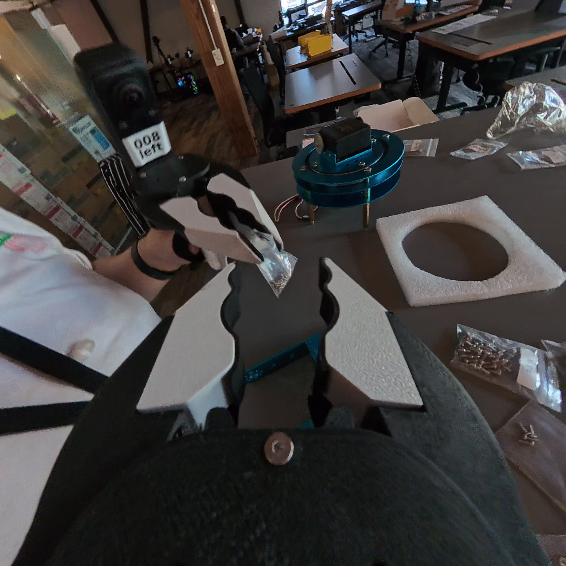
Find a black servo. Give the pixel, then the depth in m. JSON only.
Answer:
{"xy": [344, 134], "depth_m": 0.237}

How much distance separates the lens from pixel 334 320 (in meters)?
0.090

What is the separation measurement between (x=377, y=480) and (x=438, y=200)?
1.090 ft

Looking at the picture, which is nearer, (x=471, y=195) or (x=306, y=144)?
(x=471, y=195)

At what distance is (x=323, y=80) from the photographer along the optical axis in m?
2.194

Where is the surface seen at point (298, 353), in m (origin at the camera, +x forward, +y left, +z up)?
(0.205, -0.013, -0.061)

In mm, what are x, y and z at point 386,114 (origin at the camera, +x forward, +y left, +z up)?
(1288, -563, 912)

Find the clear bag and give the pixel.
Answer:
(277, 269)

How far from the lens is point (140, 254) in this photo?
11.40 inches

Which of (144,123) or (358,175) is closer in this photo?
(144,123)

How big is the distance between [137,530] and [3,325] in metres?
0.223

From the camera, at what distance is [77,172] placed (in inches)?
91.53

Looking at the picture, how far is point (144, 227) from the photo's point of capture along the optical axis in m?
1.696

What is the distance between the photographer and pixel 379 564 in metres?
0.037

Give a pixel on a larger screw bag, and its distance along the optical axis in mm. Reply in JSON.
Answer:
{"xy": [496, 361], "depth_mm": 171}

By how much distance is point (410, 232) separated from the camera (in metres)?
0.272

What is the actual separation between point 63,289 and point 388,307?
296mm

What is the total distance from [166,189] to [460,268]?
0.280 metres

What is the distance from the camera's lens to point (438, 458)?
5.2 centimetres
